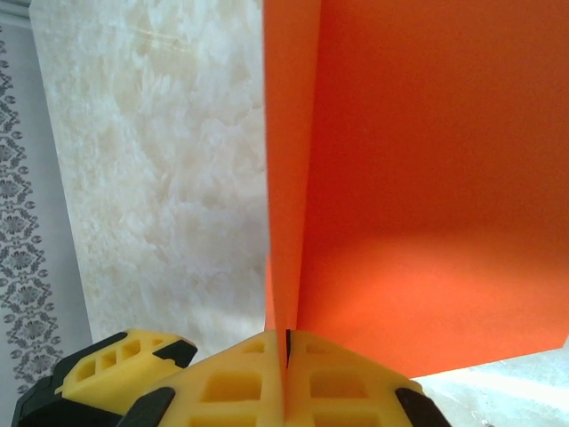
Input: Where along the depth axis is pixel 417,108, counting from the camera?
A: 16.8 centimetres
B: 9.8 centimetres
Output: A
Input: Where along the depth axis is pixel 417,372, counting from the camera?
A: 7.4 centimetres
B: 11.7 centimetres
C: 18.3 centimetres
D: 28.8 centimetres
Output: C
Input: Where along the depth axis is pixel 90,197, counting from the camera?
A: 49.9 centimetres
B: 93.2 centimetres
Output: A
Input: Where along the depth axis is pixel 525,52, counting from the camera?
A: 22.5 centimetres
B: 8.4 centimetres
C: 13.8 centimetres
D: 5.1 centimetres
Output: C
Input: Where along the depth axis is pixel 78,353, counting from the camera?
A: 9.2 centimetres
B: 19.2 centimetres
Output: B
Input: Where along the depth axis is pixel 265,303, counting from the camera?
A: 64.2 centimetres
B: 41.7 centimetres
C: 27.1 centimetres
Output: C
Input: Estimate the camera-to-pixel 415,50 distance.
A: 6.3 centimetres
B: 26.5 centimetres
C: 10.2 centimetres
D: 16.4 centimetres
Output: D
